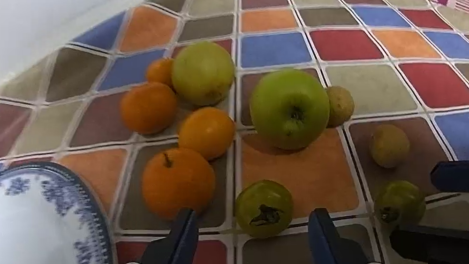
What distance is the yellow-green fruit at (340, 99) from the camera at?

Roughly 18.4 cm from the viewpoint.

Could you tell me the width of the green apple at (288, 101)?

4.8 cm, roughly.

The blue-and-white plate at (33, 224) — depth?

It's about 15.3 cm away.

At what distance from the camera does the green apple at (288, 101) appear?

Around 16.0 cm.

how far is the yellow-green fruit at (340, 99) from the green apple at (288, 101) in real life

The distance is about 4.5 cm.

